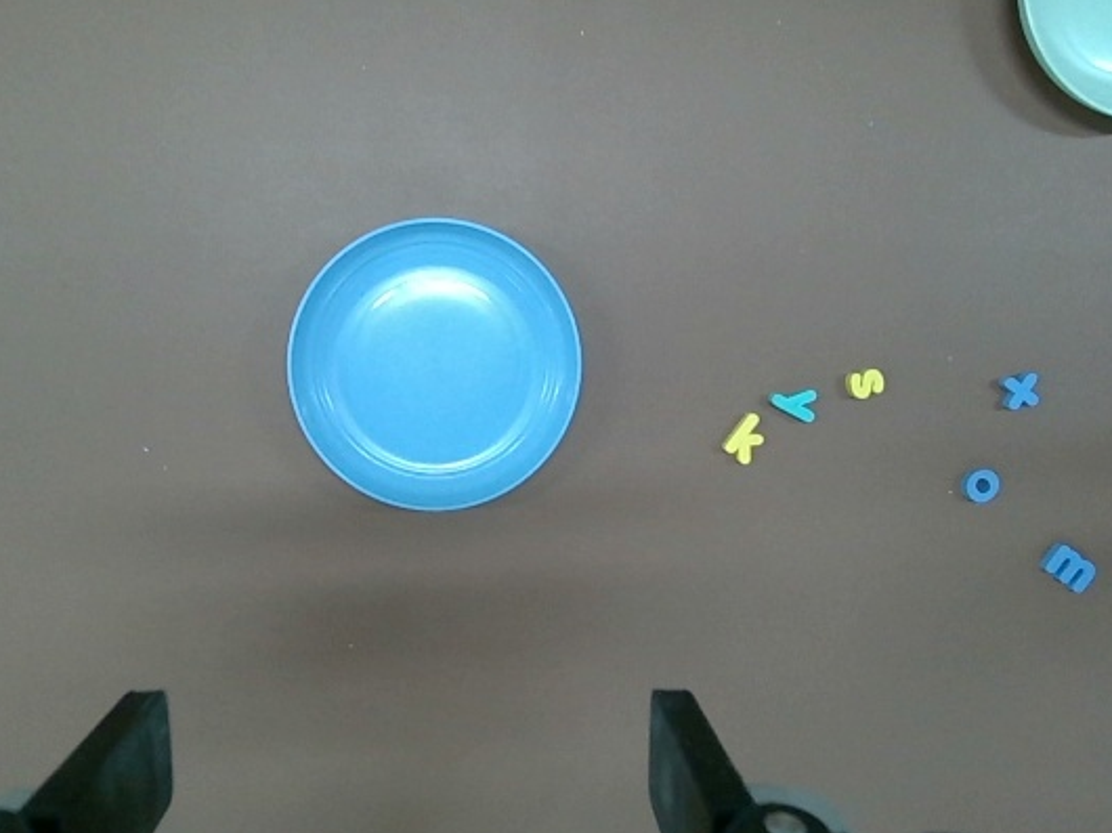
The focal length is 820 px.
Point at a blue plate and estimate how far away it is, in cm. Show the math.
Location: (437, 366)
Edge pixels: (286, 365), (582, 365)
Apparent size = 582 − 286 = 296 px
Real size ≈ 19.9 cm
Depth = focal length × real size ÷ apparent size = 820 × 19.9 ÷ 296 = 55.1 cm
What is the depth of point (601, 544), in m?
0.591
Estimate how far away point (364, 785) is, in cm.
60.3
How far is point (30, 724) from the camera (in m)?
0.587
